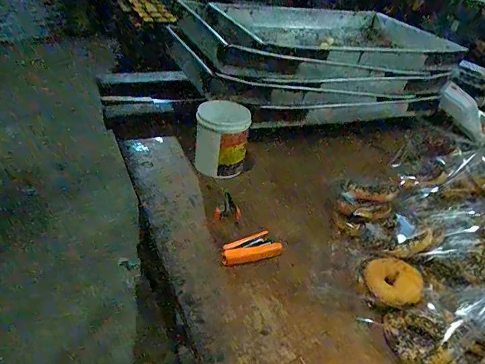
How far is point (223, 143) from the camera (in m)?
0.752
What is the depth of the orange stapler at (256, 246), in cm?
62.1
